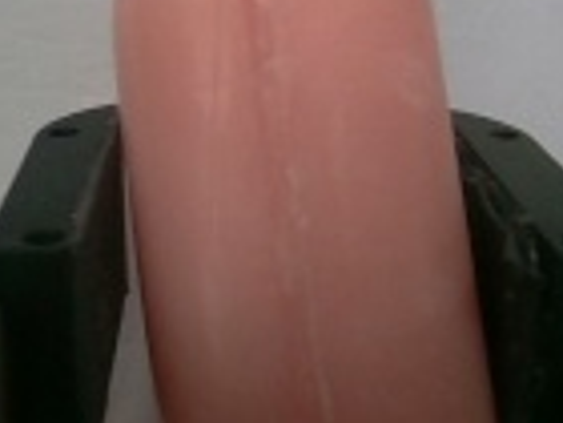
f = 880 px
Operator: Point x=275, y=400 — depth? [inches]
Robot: 3.0 inches
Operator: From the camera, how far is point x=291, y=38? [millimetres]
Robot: 78 millimetres
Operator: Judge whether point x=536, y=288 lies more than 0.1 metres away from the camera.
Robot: No
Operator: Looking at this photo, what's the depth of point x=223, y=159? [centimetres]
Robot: 7.8 centimetres
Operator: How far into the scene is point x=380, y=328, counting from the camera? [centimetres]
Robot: 7.8 centimetres
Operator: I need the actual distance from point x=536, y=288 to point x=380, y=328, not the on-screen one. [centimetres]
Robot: 1.4 centimetres
